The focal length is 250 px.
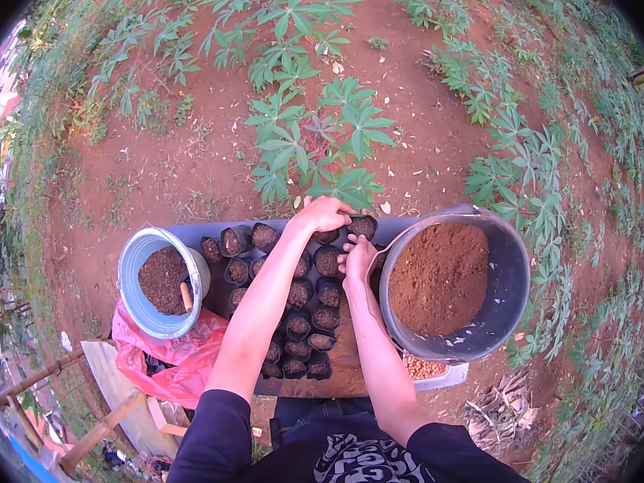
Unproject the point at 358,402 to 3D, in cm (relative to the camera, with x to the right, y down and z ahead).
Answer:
(9.7, 42.4, 55.0)

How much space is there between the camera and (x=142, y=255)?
1.664 feet

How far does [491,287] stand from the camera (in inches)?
18.75

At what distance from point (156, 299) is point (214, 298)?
0.17m

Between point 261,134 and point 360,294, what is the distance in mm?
718

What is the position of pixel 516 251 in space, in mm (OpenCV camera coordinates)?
(389, 18, 380)

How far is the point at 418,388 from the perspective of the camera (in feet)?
1.91

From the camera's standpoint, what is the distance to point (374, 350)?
38.7 cm

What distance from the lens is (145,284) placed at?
514 mm

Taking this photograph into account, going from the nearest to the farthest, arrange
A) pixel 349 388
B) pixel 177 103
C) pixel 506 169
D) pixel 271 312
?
pixel 271 312 → pixel 349 388 → pixel 506 169 → pixel 177 103

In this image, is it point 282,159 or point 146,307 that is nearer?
point 146,307

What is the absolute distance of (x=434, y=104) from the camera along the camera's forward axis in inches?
49.30

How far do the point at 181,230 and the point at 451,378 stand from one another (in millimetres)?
883

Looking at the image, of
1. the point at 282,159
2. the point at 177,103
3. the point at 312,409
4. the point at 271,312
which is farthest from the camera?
the point at 177,103

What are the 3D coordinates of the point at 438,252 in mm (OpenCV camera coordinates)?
(253, 23, 495)

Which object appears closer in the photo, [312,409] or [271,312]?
[271,312]

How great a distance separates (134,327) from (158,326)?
110 mm

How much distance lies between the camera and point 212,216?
1.34 metres

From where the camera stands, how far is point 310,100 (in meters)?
1.31

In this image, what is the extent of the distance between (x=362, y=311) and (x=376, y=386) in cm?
13.8

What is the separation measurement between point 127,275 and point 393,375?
0.64 meters

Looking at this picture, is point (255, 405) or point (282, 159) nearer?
point (282, 159)

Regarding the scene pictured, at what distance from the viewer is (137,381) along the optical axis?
1.594 feet
